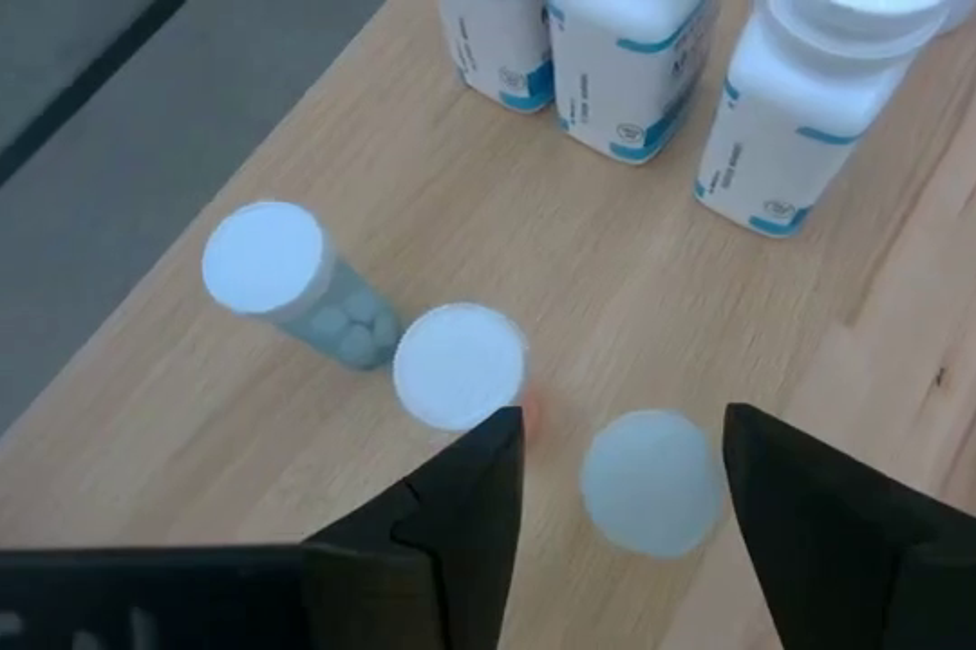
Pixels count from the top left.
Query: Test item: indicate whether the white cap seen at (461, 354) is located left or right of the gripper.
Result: left
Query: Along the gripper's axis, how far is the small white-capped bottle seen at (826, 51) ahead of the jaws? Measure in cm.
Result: 3.7cm
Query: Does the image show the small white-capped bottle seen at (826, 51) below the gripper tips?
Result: no
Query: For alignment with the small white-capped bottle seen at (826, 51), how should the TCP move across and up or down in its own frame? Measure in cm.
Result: 4.3cm to the right and 6.9cm up
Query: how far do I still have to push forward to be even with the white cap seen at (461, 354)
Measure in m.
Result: 0.008m
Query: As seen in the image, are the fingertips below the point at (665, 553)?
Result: no
